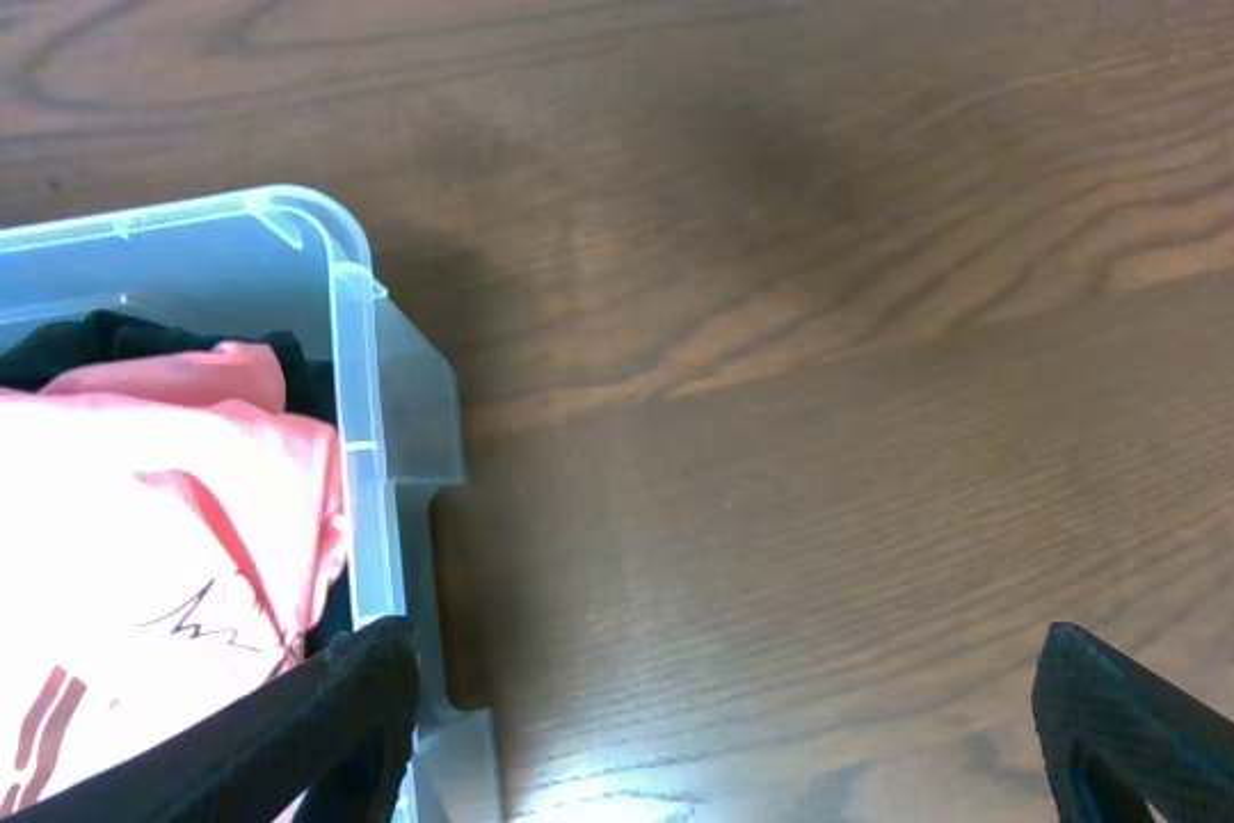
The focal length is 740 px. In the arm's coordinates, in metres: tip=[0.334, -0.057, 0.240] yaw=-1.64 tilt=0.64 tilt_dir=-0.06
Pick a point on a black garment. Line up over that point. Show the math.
Black garment: at (103, 339)
Where the gripper would land: (731, 600)
Error right in the image ≈ -0.221 m
Error up in the image ≈ 0.091 m
Image right, in the arm's axes = (cos(yaw), sin(yaw)) = (cos(-1.64), sin(-1.64)) = (-0.069, -0.998)
Image up, in the arm's axes = (-sin(yaw), cos(yaw)) = (0.998, -0.069)
Move = error right × image right + error up × image up = -0.221 × (-0.069, -0.998) + 0.091 × (0.998, -0.069) = (0.106, 0.214) m
Goal = tip + move = (0.334, -0.057) + (0.106, 0.214) = (0.440, 0.157) m
Distance to move = √(0.106² + 0.214²) = 0.239 m
Lined up to begin with (within 0.02 m)? 0.239 ≥ 0.02, so no
